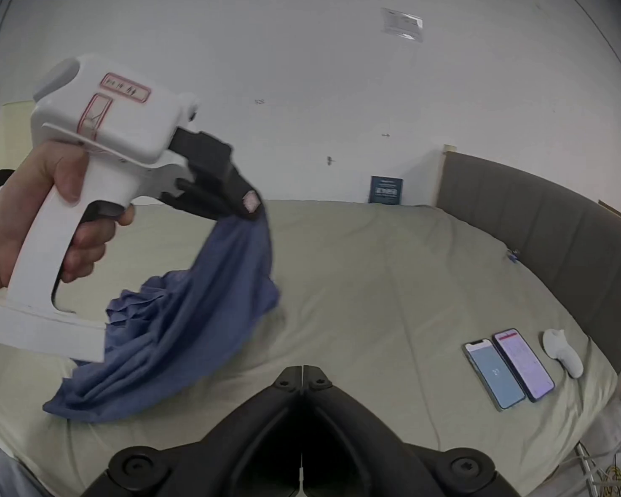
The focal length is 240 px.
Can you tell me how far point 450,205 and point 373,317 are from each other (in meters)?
0.88

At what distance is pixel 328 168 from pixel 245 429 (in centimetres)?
119.5

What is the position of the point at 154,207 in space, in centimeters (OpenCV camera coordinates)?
(-74.1, -20.9, 98.1)

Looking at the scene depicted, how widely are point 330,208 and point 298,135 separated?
41.4 cm

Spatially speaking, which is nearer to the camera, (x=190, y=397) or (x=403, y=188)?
(x=190, y=397)

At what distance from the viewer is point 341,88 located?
0.98 m

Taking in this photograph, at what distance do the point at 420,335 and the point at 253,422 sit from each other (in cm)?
39.3

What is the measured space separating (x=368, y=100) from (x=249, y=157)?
645 millimetres

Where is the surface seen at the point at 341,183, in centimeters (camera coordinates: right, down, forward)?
(15.6, -33.4, 119.2)

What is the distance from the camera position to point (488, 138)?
107.6cm

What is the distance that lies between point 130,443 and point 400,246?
29.09 inches

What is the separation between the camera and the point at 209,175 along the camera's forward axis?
16.2cm

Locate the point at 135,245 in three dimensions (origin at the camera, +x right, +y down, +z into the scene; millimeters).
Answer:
(-545, -20, 620)

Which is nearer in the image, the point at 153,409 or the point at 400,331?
the point at 153,409

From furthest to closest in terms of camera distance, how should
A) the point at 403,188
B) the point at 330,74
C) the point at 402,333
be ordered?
the point at 403,188, the point at 330,74, the point at 402,333

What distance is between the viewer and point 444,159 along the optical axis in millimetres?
1072

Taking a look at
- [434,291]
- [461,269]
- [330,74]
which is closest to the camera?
[434,291]

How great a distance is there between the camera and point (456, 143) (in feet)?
3.60

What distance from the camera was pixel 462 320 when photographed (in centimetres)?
40.8

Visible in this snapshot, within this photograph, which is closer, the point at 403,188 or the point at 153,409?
the point at 153,409

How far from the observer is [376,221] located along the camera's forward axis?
2.790 feet

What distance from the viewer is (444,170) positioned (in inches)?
41.92

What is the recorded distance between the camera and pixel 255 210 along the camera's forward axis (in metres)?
0.22
